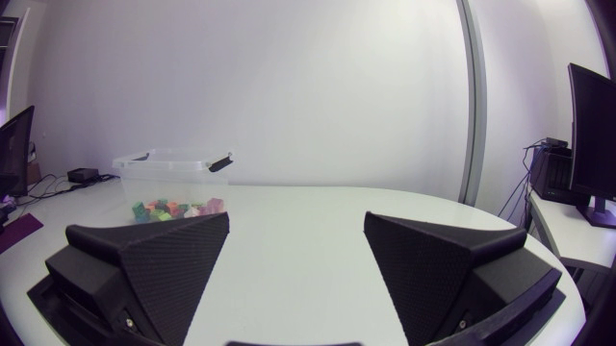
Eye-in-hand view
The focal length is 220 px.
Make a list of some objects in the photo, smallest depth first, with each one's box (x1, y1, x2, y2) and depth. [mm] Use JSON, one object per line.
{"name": "clear plastic bin", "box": [113, 148, 228, 223], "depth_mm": 390}
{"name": "colorful toy block", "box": [132, 202, 145, 216], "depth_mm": 420}
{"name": "colorful toy block", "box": [207, 198, 224, 213], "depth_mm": 475}

